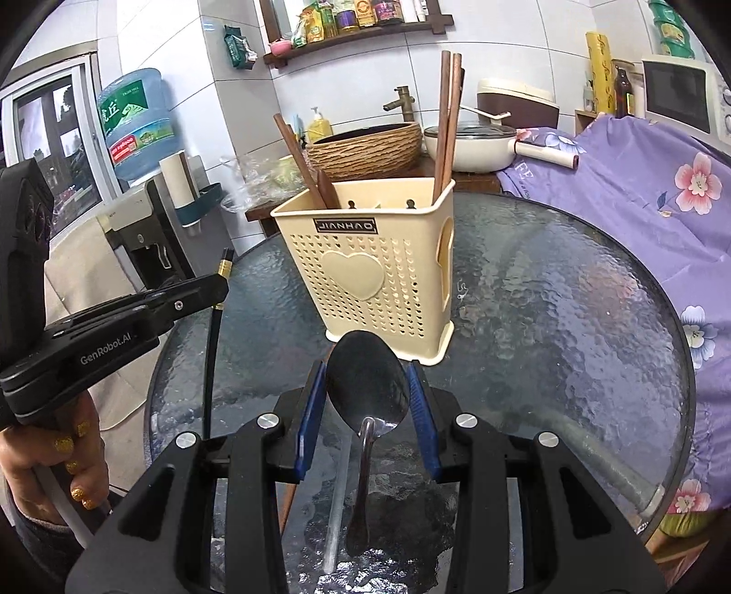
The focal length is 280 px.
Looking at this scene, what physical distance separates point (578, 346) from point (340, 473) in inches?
10.11

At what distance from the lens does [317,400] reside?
9.8 cm

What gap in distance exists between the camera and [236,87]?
72.3 cm

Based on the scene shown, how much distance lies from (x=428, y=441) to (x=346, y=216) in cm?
15.2

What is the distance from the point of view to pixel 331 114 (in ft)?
3.297

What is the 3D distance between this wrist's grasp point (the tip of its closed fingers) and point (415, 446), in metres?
0.115

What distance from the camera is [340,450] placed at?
20.5 cm

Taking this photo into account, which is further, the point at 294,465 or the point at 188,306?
the point at 188,306

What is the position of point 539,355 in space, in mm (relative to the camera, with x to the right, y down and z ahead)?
(171, 60, 233)

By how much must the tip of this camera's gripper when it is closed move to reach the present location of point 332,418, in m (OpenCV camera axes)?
(-0.030, 0.072, 0.101)

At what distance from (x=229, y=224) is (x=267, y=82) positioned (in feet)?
2.129

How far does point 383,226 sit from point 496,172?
0.676 metres

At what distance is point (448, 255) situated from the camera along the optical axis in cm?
22.5

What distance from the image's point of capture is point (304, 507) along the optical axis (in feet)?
0.550

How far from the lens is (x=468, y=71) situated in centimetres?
78.2

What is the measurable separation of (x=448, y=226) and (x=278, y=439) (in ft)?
0.619

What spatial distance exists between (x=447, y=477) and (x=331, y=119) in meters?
1.252

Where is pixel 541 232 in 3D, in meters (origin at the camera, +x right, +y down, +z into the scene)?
(0.302, -0.107, 0.405)

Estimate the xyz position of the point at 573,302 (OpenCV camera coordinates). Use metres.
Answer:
(0.251, 0.009, 0.272)

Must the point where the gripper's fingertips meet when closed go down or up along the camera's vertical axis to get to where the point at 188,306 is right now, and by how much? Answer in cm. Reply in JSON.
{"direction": "up", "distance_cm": 3.0}

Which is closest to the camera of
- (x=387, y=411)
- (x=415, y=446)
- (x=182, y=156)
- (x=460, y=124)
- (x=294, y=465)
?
(x=294, y=465)

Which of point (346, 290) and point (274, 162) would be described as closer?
point (346, 290)

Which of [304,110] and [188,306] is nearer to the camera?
[188,306]

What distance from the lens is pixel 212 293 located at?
0.488ft

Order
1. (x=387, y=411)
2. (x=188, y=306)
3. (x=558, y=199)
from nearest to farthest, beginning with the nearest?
(x=387, y=411), (x=188, y=306), (x=558, y=199)

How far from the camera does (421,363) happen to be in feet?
0.847

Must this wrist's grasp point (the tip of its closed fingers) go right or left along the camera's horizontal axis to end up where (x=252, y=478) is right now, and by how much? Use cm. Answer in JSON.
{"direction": "left", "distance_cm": 2.9}
